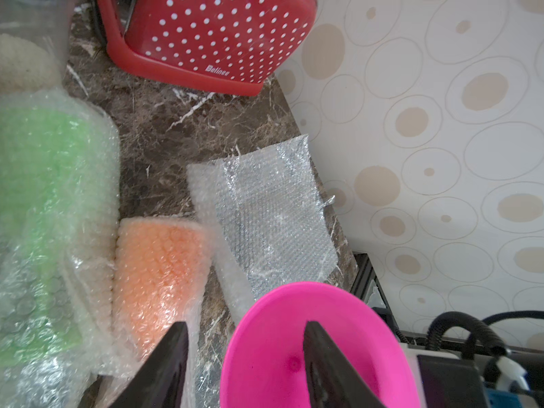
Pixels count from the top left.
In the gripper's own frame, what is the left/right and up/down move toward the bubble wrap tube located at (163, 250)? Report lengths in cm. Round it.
Left: 8 centimetres and down: 4 centimetres.

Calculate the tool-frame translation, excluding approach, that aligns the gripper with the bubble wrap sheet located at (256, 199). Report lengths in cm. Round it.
Right: 2 centimetres and down: 10 centimetres.

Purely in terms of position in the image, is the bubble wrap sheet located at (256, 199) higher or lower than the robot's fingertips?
Higher.

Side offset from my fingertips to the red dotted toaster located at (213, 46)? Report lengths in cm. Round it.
Left: 4 centimetres.

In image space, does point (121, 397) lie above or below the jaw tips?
Below.

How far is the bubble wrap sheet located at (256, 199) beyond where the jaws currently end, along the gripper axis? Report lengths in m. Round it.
0.32 metres.

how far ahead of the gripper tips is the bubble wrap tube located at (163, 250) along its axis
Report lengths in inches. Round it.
4 inches.

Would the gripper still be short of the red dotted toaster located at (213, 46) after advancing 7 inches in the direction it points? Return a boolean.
True

